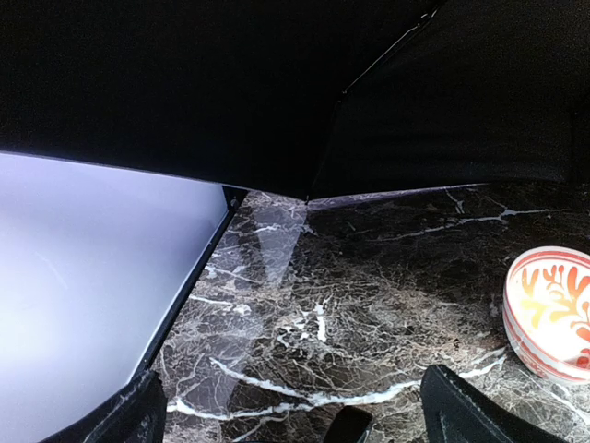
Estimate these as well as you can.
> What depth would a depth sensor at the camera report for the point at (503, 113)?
310 mm
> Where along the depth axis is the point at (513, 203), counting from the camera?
339 mm
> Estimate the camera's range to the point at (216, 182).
283 mm
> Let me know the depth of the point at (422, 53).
254 mm
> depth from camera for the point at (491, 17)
203 mm
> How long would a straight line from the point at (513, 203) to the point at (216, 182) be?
363 mm
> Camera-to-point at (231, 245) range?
357 mm
